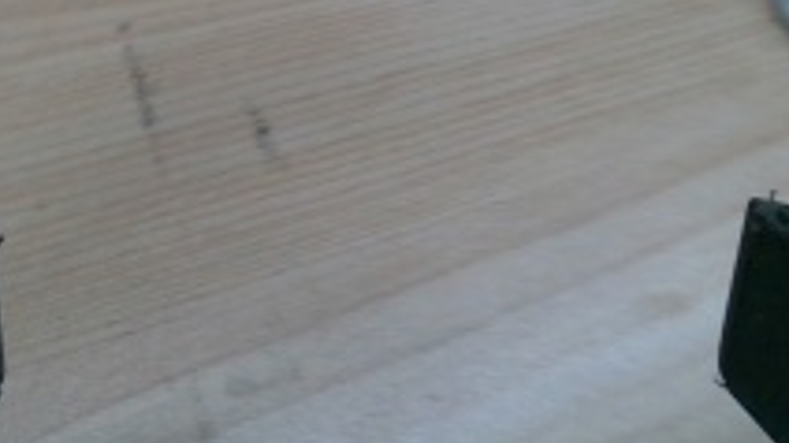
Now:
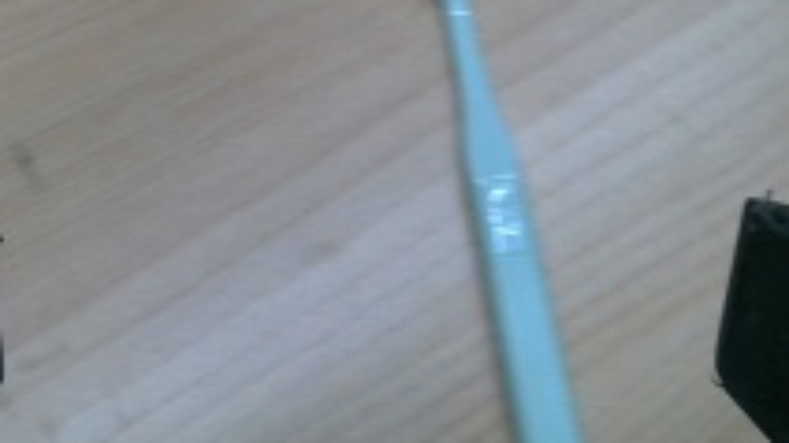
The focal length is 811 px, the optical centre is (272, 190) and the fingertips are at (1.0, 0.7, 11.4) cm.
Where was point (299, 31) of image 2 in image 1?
[621, 44]
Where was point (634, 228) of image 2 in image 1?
out of view
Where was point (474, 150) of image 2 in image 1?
out of view
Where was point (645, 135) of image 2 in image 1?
out of view
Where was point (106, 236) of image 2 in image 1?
[363, 238]
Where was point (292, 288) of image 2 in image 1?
[624, 348]
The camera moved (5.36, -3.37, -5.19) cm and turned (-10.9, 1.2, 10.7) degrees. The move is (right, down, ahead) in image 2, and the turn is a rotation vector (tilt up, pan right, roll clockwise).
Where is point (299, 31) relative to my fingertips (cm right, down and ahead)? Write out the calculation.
Same point in image 1: (621, 44)
Lens distortion: small
Corrected for the turn = (621, 44) rotated by (10.9, -1.2, -10.7) degrees = (572, -186)
Disparity in x = 572 − 299 = 273 px
Pixels from centre = 572 − 272 = 300 px
Depth = (focal length × move right − pixels from centre × move ahead) ÷ disparity = (811 × 5.36 − 300 × (-5.19)) ÷ 273 = (4346.96 − (-1557)) ÷ 273 = 5903.96 ÷ 273 = 21.6 cm
Right of the camera = (x − centre x) × depth ÷ focal length = (299 − 272) × 21.6 ÷ 811 = 0.7 cm
Down from the camera = (y − centre y) × depth ÷ focal length = (31 − 190) × 21.6 ÷ 811 = -4.2 cm
Offset = (right, down, depth) − fingertips = (0.7, -4.2, 21.6) − (1.0, 0.7, 11.4) = (-0.3, -4.9, 10.2) cm
Would closing now pinch that exact spot? no
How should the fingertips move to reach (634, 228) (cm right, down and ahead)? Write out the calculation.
Same point in image 1: out of view, so can't triangulate
Estimated depth ≈ 18.8 cm
Right of the camera = (x − centre x) × depth ÷ focal length = (634 − 272) × 18.8 ÷ 811 = 8.4 cm
Down from the camera = (y − centre y) × depth ÷ focal length = (228 − 190) × 18.8 ÷ 811 = 0.9 cm
Offset = (right, down, depth) − fingertips = (8.4, 0.9, 18.8) − (1.0, 0.7, 11.4) = (7.4, 0.2, 7.4) cm
Would closing now pinch that exact spot? no
